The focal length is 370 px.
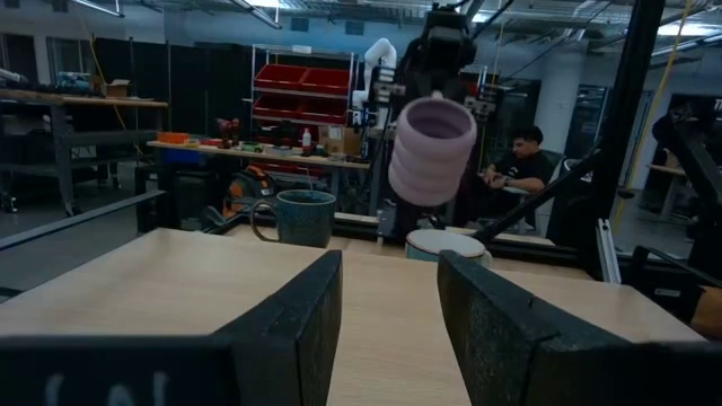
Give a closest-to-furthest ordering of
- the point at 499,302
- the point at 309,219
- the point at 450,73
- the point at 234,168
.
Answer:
the point at 499,302
the point at 450,73
the point at 309,219
the point at 234,168

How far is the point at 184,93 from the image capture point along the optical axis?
14.607ft

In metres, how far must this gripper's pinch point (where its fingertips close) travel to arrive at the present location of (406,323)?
0.154

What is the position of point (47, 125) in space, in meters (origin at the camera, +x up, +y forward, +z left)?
(0.825, 3.646, 3.190)

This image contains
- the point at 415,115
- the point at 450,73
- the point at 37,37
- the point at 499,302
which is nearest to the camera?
the point at 499,302

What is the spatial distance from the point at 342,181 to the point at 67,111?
285.5 centimetres

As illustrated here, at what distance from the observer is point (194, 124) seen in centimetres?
447.8

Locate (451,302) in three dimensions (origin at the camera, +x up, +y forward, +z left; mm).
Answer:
(-25, 95, -23)

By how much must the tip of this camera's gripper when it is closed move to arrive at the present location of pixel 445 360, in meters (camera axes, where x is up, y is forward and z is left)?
(-0.072, 0.108, -0.038)

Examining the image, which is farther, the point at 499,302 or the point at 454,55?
the point at 454,55

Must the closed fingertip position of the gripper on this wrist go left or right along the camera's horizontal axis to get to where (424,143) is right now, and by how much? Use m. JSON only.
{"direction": "right", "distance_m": 0.053}

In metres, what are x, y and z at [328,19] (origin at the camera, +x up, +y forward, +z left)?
(2.509, 4.857, 0.469)

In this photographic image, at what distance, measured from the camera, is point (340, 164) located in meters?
3.304

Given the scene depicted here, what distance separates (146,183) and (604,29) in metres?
5.582

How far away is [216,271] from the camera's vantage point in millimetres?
297

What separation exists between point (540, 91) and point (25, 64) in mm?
6247

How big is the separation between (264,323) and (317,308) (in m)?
0.010

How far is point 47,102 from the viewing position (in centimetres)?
344.5

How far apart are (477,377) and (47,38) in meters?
5.957

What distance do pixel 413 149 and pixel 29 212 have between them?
15.341 ft

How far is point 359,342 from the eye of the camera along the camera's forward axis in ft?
0.737

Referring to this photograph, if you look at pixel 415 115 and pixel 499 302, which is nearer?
pixel 499 302

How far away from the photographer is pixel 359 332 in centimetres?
23.5

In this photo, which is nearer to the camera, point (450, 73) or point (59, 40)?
point (450, 73)

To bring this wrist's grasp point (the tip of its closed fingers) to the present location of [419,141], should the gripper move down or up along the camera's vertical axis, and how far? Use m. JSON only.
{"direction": "up", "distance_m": 0.087}

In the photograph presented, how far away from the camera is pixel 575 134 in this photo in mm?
4666

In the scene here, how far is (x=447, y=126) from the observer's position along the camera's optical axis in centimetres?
42.5
